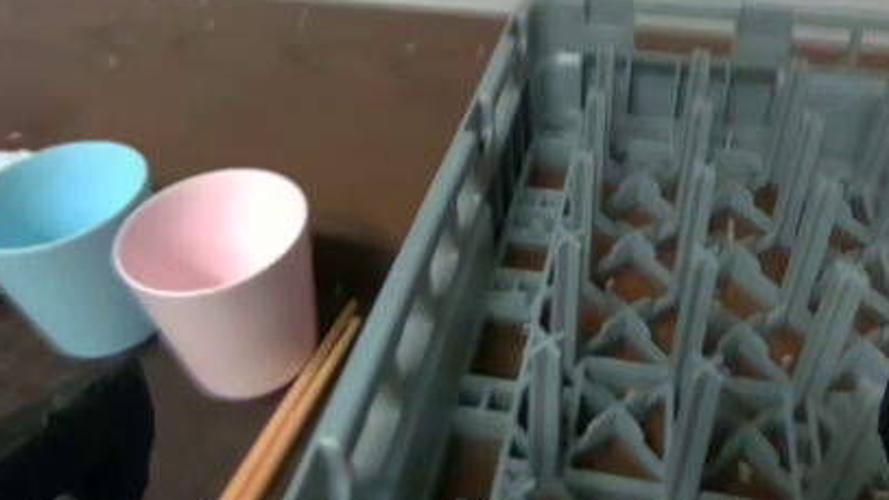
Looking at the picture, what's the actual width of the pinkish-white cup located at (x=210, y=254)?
roughly 7 cm

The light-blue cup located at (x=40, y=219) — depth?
roughly 33 cm

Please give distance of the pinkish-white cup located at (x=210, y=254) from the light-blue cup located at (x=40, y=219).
roughly 9 cm

